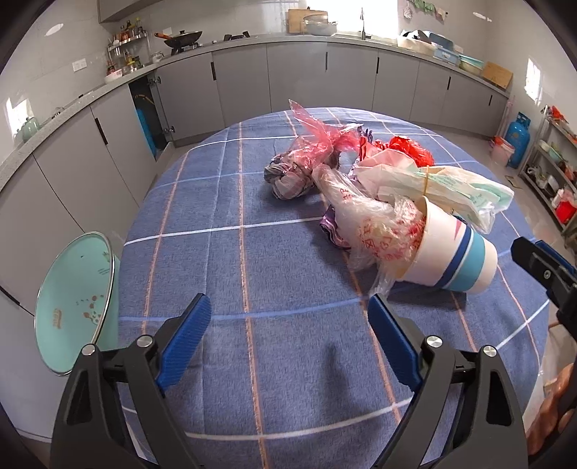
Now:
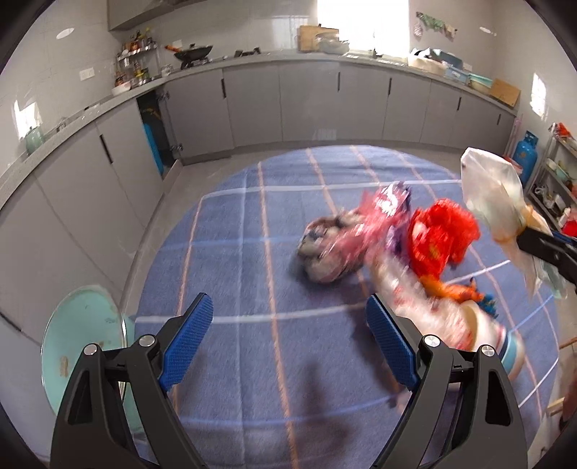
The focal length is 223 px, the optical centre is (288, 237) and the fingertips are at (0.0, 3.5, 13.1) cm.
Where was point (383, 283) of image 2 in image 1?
[332, 185]
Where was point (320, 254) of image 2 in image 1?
[282, 172]
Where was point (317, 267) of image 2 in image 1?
[279, 182]
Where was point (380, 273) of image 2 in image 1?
[326, 179]
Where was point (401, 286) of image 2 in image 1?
[349, 186]
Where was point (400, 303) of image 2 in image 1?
[347, 197]
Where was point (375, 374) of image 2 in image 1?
[337, 278]
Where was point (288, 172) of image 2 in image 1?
[265, 126]
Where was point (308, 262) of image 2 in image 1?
[272, 180]
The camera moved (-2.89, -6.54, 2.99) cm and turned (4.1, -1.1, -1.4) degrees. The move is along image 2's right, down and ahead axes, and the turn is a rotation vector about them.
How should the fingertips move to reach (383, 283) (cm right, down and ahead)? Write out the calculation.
Same point in image 1: (332, 185)
Lens distortion: too large to triangulate
Estimated depth: about 15.7 cm
Right of the camera: about 7.2 cm
Down from the camera: about 3.5 cm
Offset = (right, down, depth) - fingertips = (7.2, 3.5, 15.7) - (0.0, 3.5, 13.1) = (7.2, 0.0, 2.6) cm
Between the fingers? no
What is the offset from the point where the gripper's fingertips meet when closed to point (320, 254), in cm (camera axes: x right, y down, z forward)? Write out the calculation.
Same point in image 1: (282, 172)
Lens distortion: small
Without the rotation = (282, 172) rotated by (-4.1, 1.1, 1.4) degrees = (288, 189)
Disparity in y = 189 - 254 = -65 px
Pixels from centre = 189 - 237 = -48 px
Depth = (focal length * move down - pixels from centre * move ahead) / disparity = (223 * (-6.54) - (-48) * 2.99) / (-65) = (-1458.42 - (-143.52)) / (-65) = -1314.9 / (-65) = 20.2 cm
Right of the camera = (x - centre x) * depth / focal length = (320 - 288) * 20.2 / 223 = 2.9 cm
Down from the camera = (y - centre y) * depth / focal length = (254 - 237) * 20.2 / 223 = 1.5 cm
Offset = (right, down, depth) - fingertips = (2.9, 1.5, 20.2) - (0.0, 3.5, 13.1) = (2.9, -2.0, 7.1) cm
Between the fingers? no
